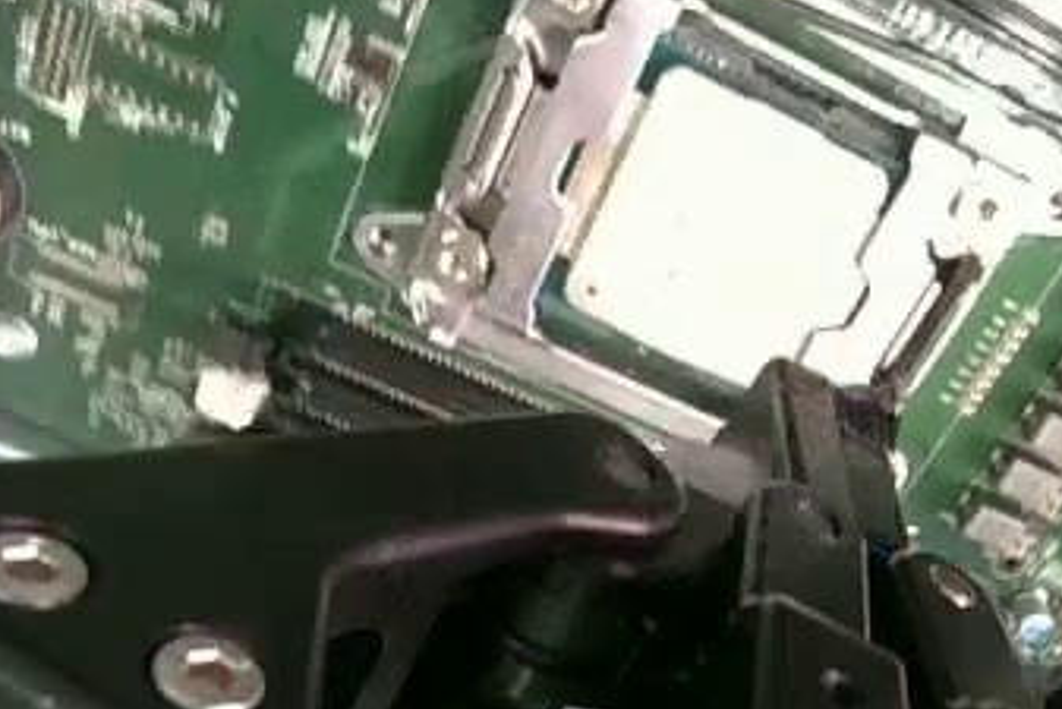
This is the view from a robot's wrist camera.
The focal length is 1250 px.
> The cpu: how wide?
Looks like 4.3cm.
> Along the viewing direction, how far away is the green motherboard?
The camera is 18.8cm from the green motherboard.
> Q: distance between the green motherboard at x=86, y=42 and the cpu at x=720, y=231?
About 10.1cm, straight-line.
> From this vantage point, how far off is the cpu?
It's roughly 19.3cm from the lens.
